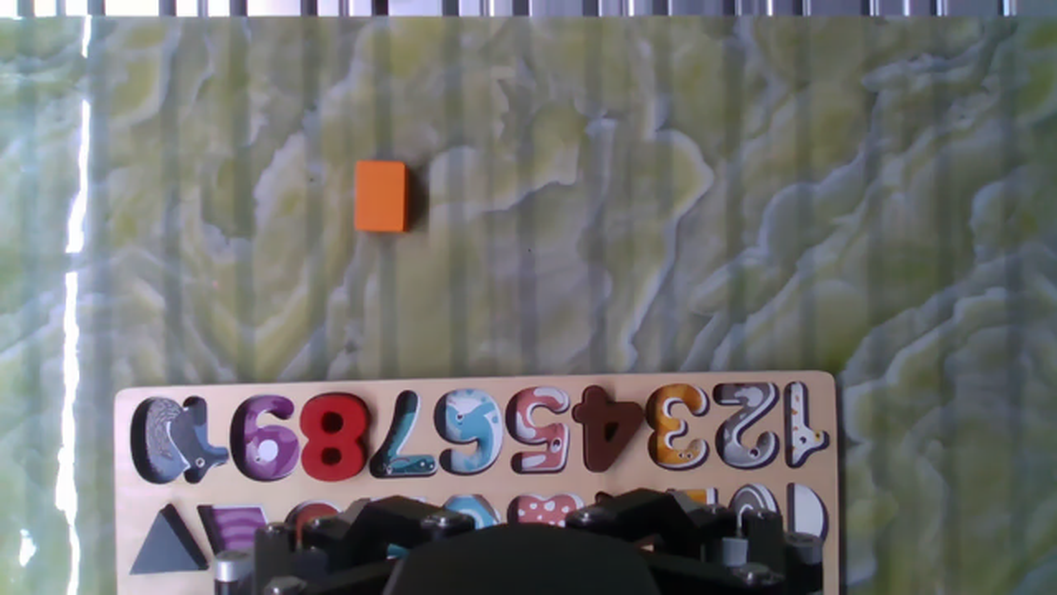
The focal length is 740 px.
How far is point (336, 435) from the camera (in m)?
0.408
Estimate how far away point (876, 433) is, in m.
0.430
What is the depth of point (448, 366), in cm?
42.6
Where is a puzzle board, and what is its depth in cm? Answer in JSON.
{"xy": [507, 448], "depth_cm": 42.0}
